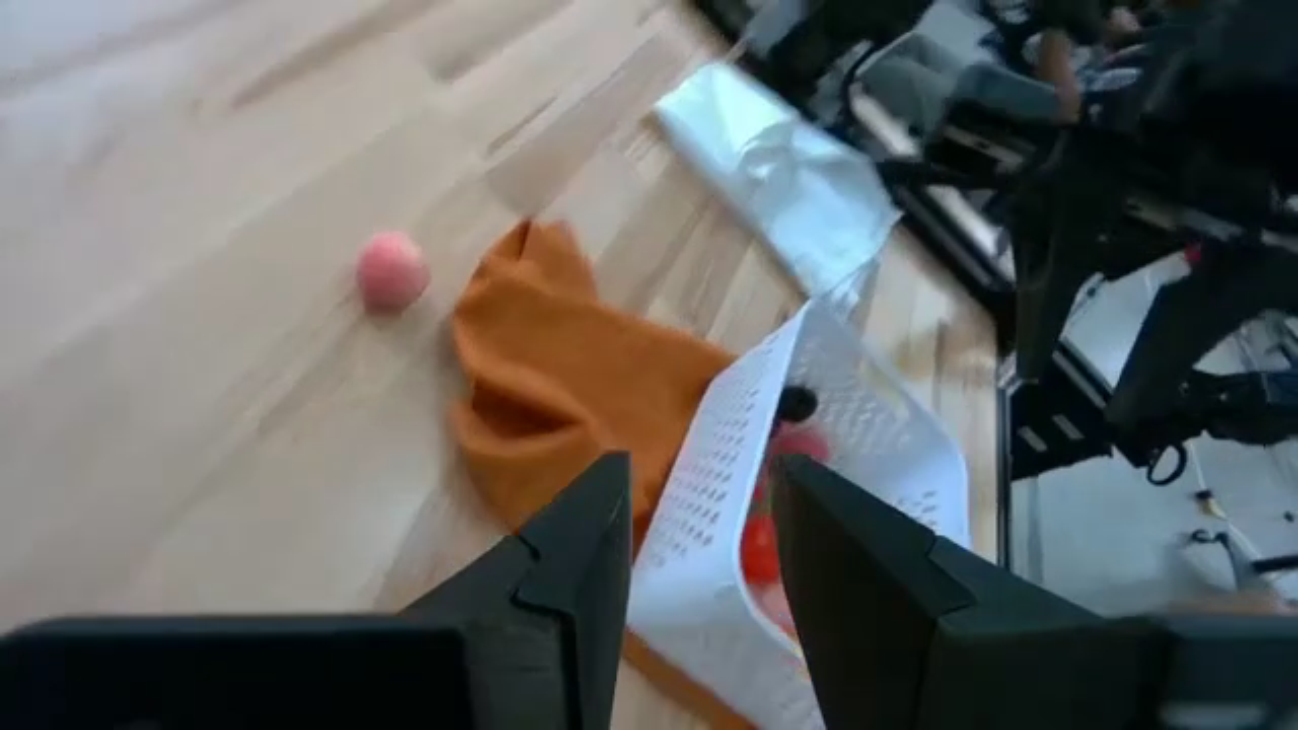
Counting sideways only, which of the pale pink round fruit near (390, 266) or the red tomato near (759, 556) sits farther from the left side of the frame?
the red tomato

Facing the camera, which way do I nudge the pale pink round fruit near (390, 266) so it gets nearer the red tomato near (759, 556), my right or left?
left

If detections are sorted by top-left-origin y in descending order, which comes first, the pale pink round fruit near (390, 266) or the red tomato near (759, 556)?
the red tomato

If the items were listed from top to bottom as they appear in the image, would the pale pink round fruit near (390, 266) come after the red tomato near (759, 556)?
no

